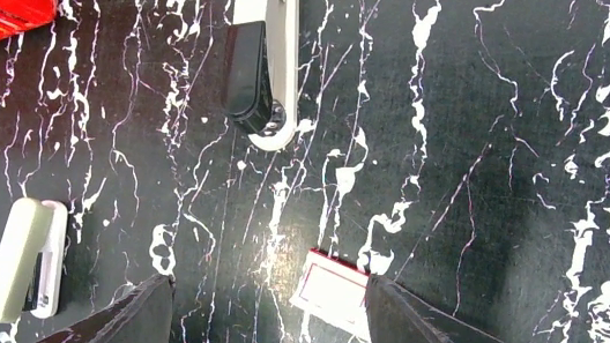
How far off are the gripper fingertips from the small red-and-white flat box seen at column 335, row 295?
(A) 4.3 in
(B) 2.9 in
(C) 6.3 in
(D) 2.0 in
C
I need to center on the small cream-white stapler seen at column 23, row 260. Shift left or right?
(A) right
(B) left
B
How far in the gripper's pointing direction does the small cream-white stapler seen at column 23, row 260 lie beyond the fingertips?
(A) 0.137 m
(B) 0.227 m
A
